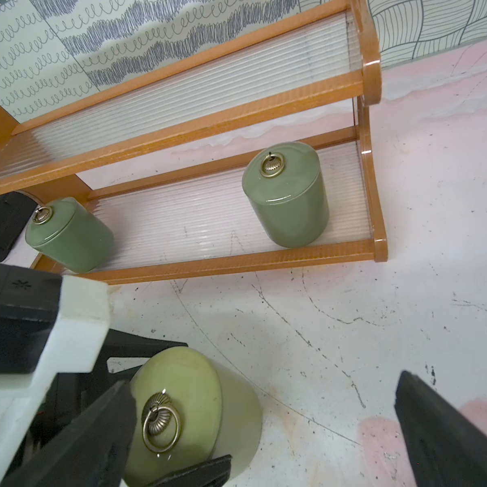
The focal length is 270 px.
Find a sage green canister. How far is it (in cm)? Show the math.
Location: (282, 176)
Edge pixels: (250, 202), (324, 188)
Apparent size = √((324 - 250)² + (202 - 188)²) = 75 px
Real size ≈ 6.9 cm
Depth = focal length · real size / apparent size = 270 · 6.9 / 75 = 24.8 cm
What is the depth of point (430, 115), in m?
0.361
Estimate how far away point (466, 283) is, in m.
0.240
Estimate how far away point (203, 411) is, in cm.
16.8
